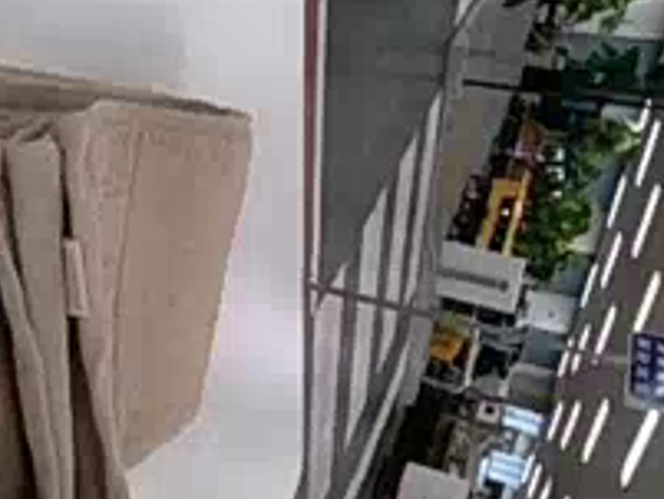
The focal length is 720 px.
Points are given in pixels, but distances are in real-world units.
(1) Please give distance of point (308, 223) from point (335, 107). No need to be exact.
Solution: 61 cm
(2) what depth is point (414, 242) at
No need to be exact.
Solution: 688 cm
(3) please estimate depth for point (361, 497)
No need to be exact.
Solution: 698 cm
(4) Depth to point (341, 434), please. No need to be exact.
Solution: 548 cm
